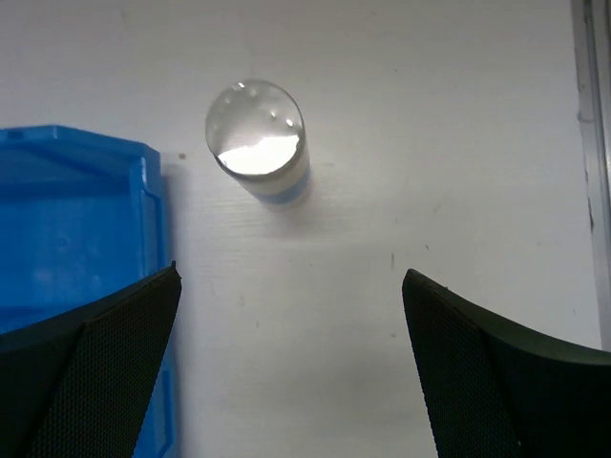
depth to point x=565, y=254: 347 mm
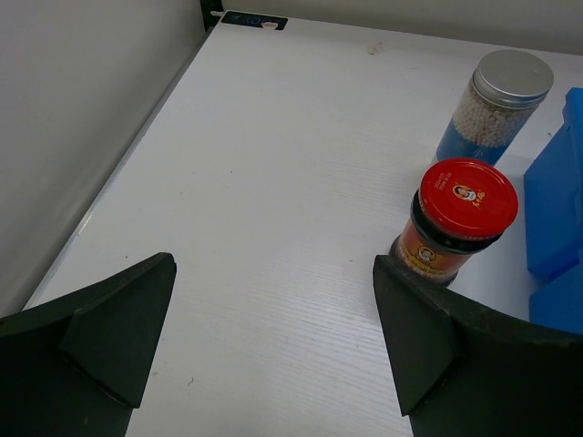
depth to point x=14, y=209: 380 mm
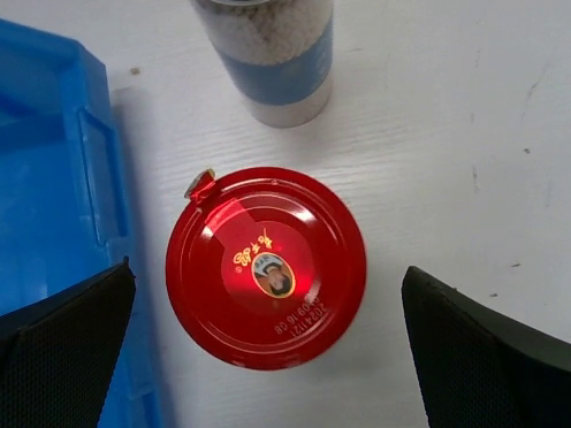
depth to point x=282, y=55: 192 mm
